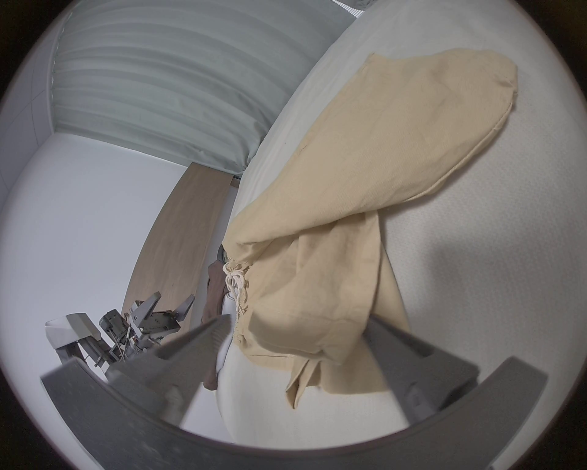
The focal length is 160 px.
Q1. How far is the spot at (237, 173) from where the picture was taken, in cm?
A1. 127.1

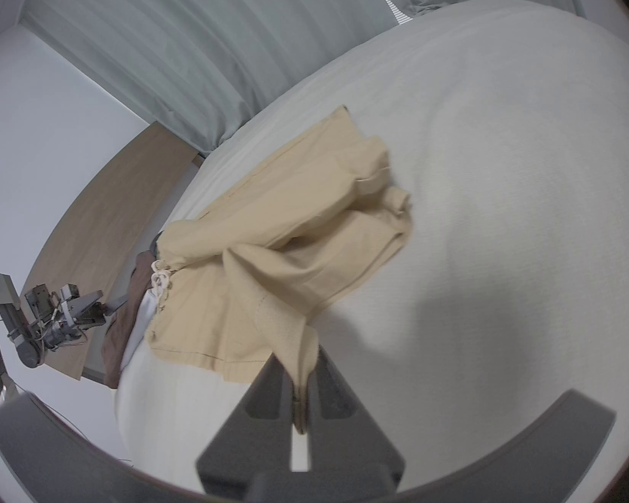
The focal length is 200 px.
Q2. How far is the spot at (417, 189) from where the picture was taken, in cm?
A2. 13.0

